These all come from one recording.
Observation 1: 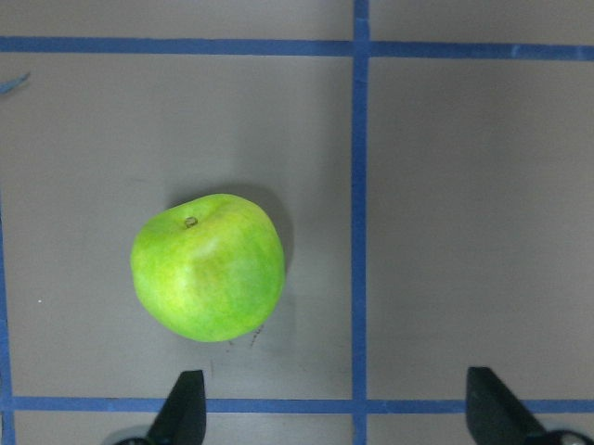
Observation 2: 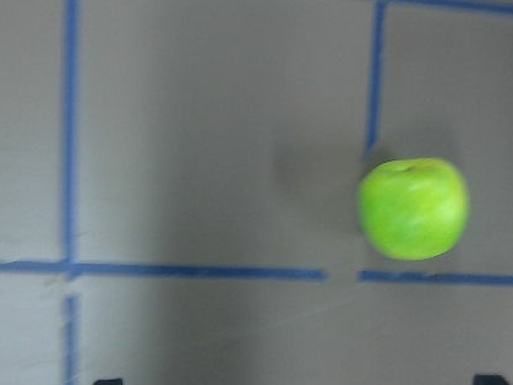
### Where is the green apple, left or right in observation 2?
right

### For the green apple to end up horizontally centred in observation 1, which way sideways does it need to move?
right

